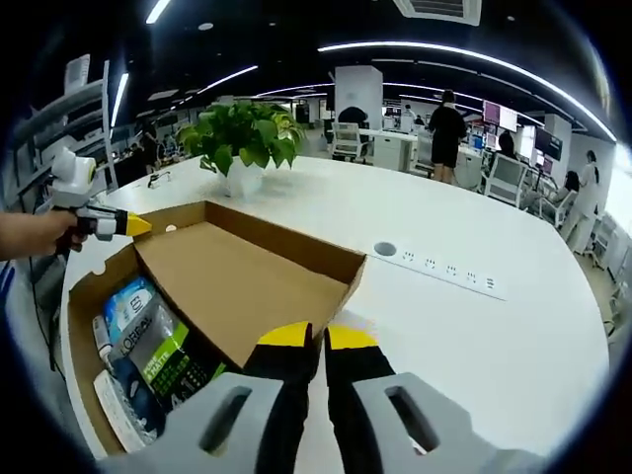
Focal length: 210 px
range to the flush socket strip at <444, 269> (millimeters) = 305
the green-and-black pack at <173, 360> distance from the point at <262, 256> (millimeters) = 162
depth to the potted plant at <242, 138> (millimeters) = 467
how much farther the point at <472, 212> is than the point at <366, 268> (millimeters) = 173
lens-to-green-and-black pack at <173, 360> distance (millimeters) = 122
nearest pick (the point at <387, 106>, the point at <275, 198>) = point at <275, 198>
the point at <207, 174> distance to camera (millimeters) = 869
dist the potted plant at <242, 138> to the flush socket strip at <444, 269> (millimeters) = 534
